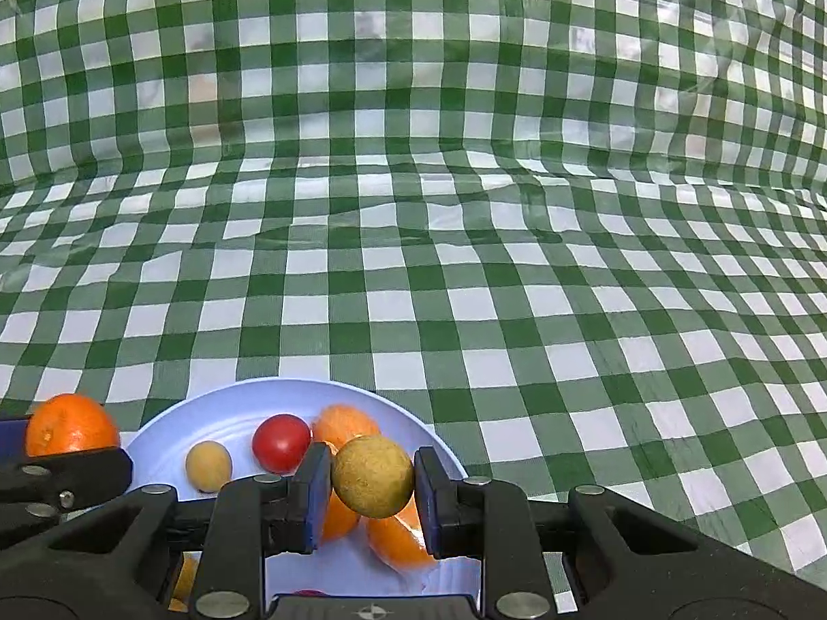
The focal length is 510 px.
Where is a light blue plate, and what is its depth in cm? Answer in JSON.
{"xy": [228, 414], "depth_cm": 28.7}
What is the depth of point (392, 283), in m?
0.388
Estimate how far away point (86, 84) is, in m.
0.460
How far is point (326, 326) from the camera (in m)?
0.355
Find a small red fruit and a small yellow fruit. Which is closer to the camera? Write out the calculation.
Small red fruit: pixel (281, 439), depth ≈ 26.5 cm
Small yellow fruit: pixel (372, 469), depth ≈ 13.4 cm
Comparison: 13.4 < 26.5
Answer: small yellow fruit
